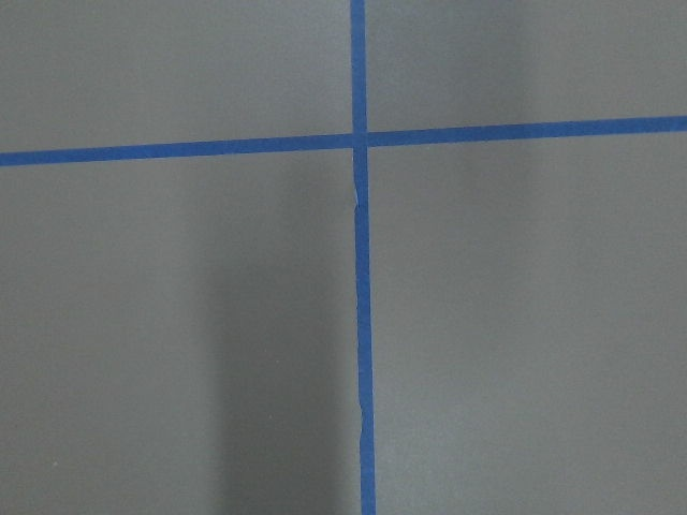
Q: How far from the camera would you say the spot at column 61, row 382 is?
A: 36.5 centimeters
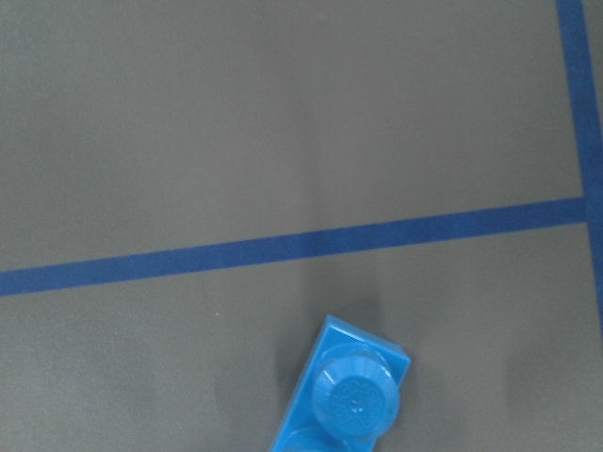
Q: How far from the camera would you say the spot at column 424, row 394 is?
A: 17.2 centimeters
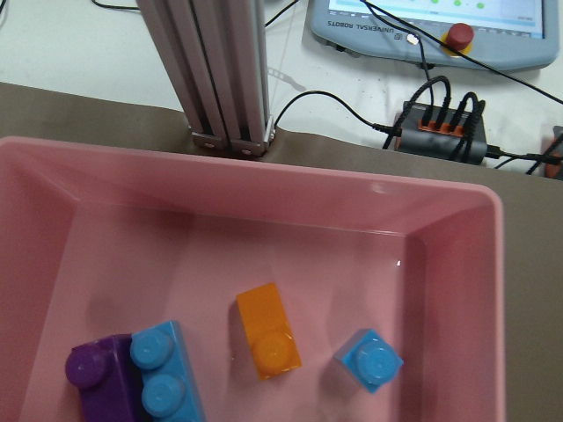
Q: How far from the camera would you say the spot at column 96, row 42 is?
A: 53.6 centimeters
